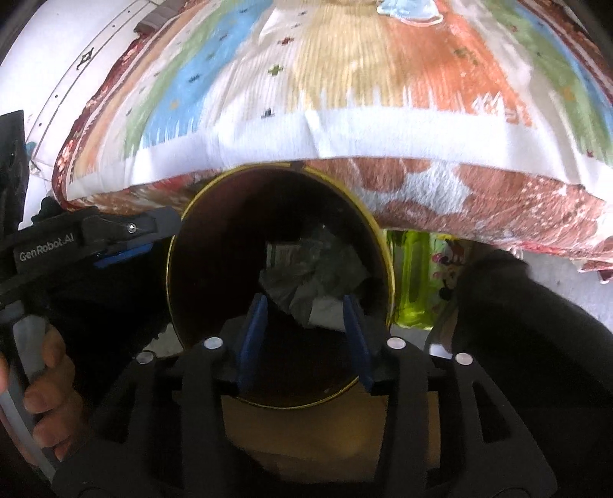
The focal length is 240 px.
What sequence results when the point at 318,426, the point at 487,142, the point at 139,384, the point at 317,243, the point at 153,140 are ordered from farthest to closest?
the point at 317,243 > the point at 153,140 > the point at 318,426 > the point at 487,142 > the point at 139,384

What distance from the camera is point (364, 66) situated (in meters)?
0.157

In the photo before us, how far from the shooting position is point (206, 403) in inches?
1.95

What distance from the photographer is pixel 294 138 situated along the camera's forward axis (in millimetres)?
181

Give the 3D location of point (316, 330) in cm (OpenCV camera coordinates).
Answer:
(1.9, 13.8, 35.4)

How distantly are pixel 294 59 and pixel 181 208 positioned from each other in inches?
12.18

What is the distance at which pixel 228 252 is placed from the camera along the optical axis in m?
0.328

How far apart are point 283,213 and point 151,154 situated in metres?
0.211

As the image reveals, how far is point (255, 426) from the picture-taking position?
22.2cm

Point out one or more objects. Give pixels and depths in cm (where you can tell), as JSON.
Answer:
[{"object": "light blue face mask", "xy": [405, 9]}, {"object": "striped colourful blanket", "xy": [345, 95], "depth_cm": 15.8}]

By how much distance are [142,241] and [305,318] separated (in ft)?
0.937

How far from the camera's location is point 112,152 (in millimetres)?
294

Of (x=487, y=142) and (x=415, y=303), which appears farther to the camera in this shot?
(x=415, y=303)

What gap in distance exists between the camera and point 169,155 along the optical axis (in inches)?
9.11

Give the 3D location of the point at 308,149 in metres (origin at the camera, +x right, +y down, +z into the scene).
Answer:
(0.003, -0.076, 0.181)

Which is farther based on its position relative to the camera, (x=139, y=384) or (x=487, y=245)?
(x=487, y=245)

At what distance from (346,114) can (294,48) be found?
4.47 inches

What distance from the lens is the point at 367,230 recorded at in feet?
0.584
